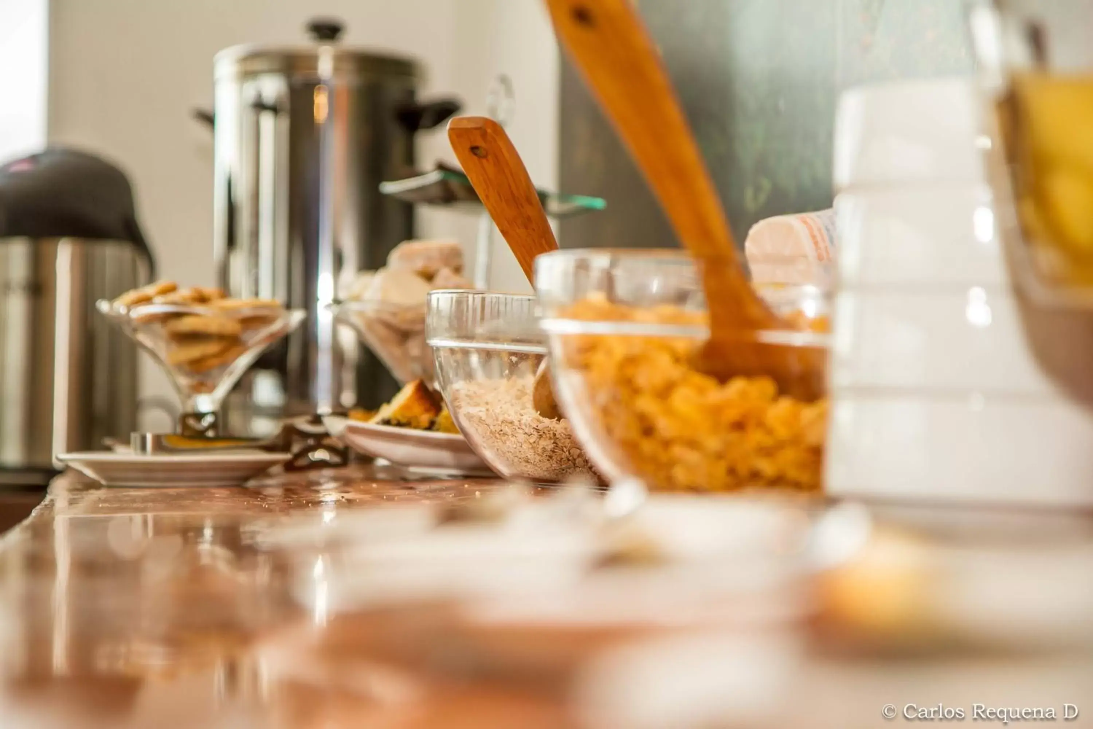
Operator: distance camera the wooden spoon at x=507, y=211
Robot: Roughly 114.3 centimetres.
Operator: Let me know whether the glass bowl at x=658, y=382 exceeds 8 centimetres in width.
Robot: Yes.
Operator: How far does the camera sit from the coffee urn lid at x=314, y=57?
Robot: Roughly 219.0 centimetres.
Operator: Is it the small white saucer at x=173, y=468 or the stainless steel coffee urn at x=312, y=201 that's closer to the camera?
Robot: The small white saucer.
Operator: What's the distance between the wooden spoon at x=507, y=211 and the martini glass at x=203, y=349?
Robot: Roughly 45.5 centimetres.
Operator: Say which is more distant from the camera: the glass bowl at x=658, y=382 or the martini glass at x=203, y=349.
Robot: The martini glass.
